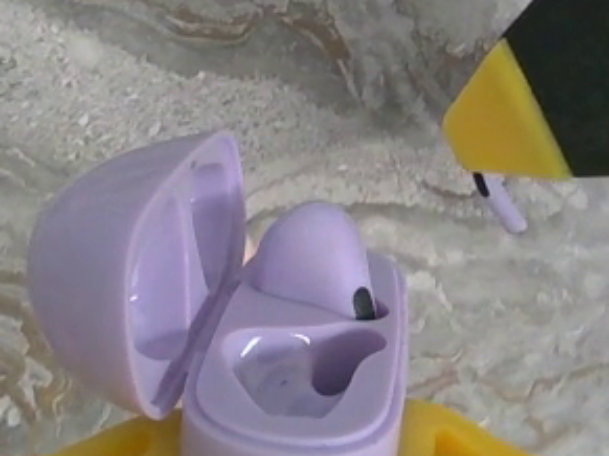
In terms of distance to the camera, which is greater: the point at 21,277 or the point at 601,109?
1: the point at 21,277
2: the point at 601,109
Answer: 1: the point at 21,277
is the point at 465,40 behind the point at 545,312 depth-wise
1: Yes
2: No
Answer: 1: Yes
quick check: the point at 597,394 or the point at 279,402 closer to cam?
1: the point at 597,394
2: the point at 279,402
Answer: 2: the point at 279,402
